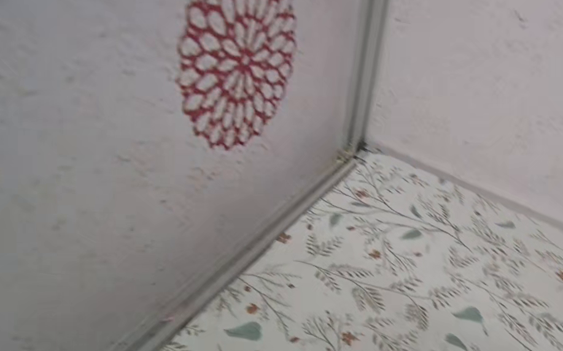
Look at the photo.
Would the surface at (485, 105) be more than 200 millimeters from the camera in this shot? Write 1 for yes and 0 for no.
1

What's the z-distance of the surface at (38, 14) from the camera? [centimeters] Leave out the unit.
28.2

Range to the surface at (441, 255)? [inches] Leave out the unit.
17.7

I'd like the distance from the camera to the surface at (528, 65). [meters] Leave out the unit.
0.500

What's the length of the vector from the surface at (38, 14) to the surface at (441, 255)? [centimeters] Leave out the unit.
40.3

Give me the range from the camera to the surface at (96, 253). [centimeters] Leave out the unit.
36.9

